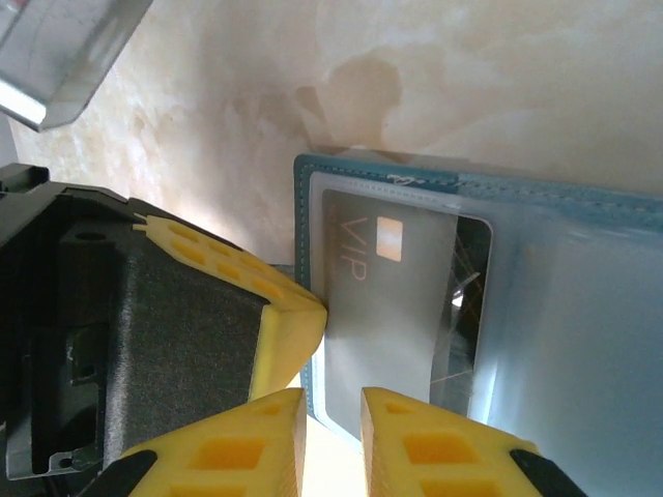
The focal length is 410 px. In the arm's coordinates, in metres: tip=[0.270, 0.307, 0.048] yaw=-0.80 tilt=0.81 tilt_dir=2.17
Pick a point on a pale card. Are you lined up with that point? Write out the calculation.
Pale card: pixel (383, 300)
Where the gripper would land, going straight down: (408, 356)
Error right in the picture ~ -0.010 m
Error up in the picture ~ 0.014 m
Picture right, in the arm's axes = (cos(yaw), sin(yaw)) = (cos(-0.80), sin(-0.80)) = (0.697, -0.717)
Picture up, in the arm's axes = (-sin(yaw), cos(yaw)) = (0.717, 0.697)
Move = error right * picture right + error up * picture up = -0.010 * (0.697, -0.717) + 0.014 * (0.717, 0.697) = (0.003, 0.017) m
Goal = tip + move = (0.270, 0.307) + (0.003, 0.017) = (0.273, 0.324) m
Length of the move = sqrt(0.003**2 + 0.017**2) = 0.017 m
Lined up (within 0.02 m)? 0.017 < 0.02, so yes
